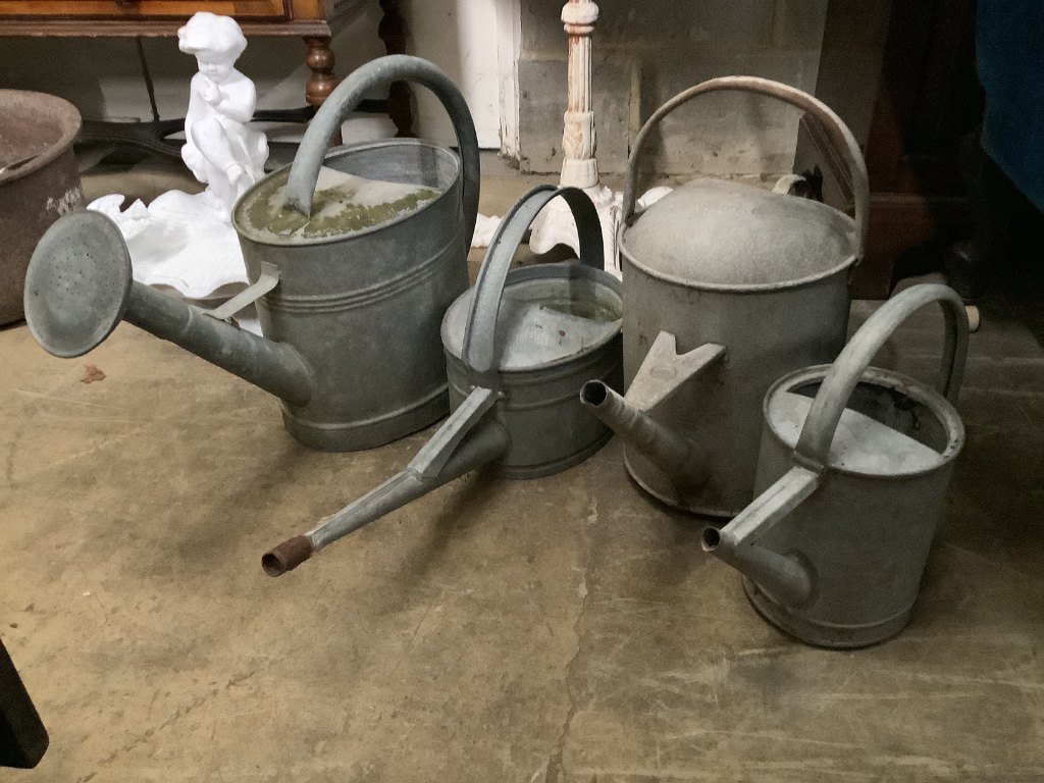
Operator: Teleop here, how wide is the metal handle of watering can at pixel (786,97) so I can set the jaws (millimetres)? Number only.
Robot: 259
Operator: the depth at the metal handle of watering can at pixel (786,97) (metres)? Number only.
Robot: 1.665
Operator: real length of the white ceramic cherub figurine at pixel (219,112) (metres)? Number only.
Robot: 0.339
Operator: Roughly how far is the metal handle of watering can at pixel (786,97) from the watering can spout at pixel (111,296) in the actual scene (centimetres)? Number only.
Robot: 82.6
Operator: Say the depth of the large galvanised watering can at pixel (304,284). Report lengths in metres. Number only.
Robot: 1.851
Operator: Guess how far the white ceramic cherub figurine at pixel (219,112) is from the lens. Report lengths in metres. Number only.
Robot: 2.262
